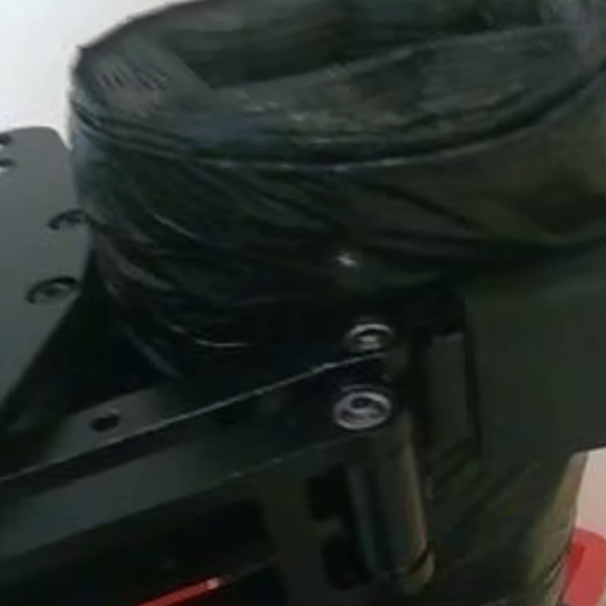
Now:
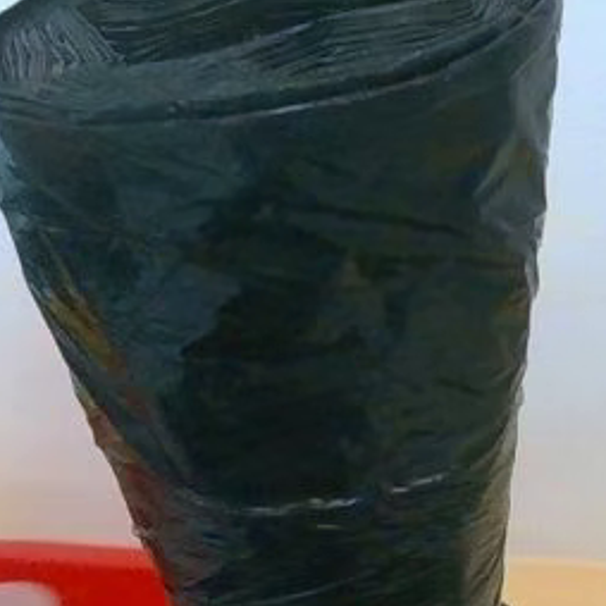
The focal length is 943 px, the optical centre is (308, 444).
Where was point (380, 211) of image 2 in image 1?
on the gripper
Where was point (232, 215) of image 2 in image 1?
on the gripper
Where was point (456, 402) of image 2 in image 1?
on the gripper
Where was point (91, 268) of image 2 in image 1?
on the gripper
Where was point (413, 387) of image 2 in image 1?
on the gripper
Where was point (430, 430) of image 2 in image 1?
on the gripper
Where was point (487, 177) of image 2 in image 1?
on the gripper
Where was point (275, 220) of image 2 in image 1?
on the gripper
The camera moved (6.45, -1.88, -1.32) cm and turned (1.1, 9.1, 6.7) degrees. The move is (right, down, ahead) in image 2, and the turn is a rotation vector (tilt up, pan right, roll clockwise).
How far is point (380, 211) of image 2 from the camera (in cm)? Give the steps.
Same point in image 1: it moves with the camera, so can't triangulate
Estimated depth: about 7.5 cm
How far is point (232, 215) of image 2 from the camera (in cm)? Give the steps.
Same point in image 1: it moves with the camera, so can't triangulate
Estimated depth: about 7.3 cm
